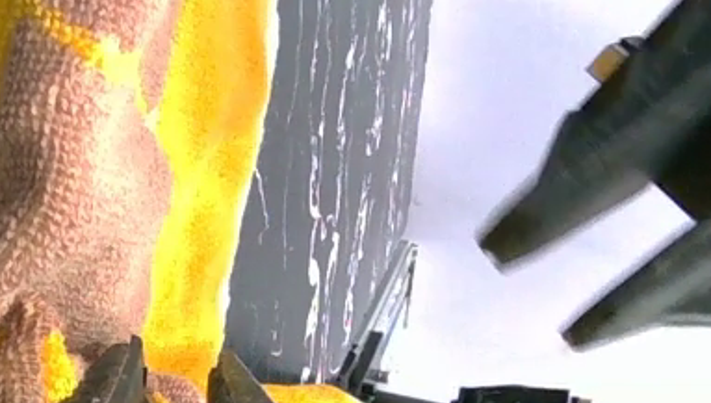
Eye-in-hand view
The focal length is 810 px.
Looking at point column 576, row 320 and point column 41, row 377, the one further back is point column 576, row 320.
Of point column 661, row 301 and point column 489, row 162, the more distant from the viewpoint is point column 489, row 162.
Of point column 214, row 69 and point column 507, row 325, the one sitting further away is point column 507, row 325.
From the lens, point column 8, row 84 is about 98 mm away.
